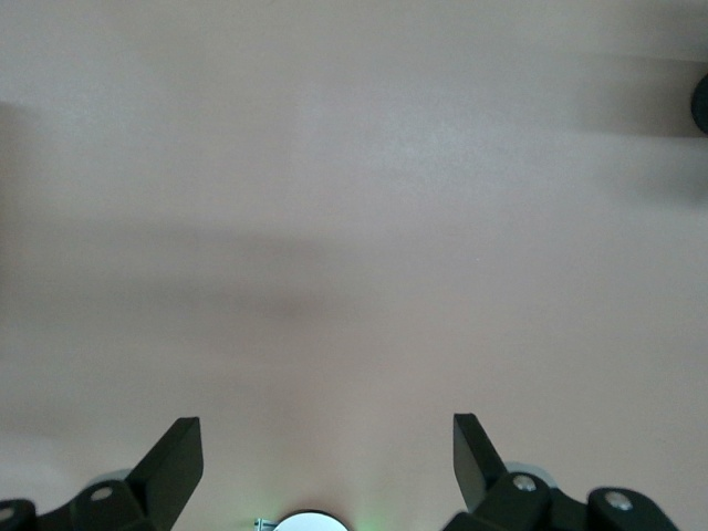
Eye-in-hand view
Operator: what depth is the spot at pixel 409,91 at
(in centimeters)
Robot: The distance from the camera to the spot at pixel 409,91 comes out to 57.9 cm.
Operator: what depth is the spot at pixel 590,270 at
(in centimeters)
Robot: The distance from the camera to the spot at pixel 590,270 comes out to 62.6 cm.
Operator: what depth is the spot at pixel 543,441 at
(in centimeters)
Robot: The distance from the camera to the spot at pixel 543,441 comes out to 68.4 cm.
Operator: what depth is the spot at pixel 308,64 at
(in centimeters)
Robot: The distance from the camera to the spot at pixel 308,64 comes out to 57.4 cm.
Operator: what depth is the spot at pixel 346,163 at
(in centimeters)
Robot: The distance from the camera to the spot at pixel 346,163 comes out to 60.0 cm.
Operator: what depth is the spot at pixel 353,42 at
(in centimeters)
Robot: The distance from the camera to the spot at pixel 353,42 comes out to 56.8 cm.
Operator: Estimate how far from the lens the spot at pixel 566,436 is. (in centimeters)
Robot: The camera is separated from the spot at pixel 566,436 by 68.1 cm.
